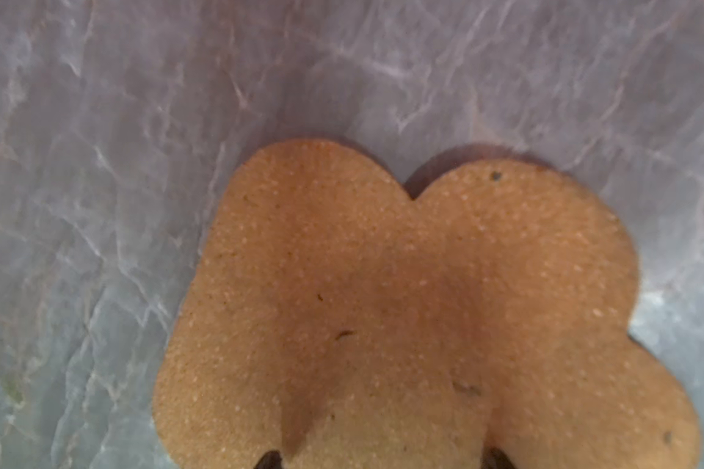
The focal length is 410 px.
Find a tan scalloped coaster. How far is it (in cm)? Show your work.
Pixel: (392, 328)
Endpoints: (163, 363), (695, 417)
Apparent size = √((695 − 163)² + (417 − 363)²) = 535 px
Actual size ≈ 12.7 cm
Depth = focal length × actual size / apparent size = 410 × 12.7 / 535 = 9.7 cm
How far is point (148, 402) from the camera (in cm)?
11.4
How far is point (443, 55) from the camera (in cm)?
9.2
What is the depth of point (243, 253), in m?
0.099
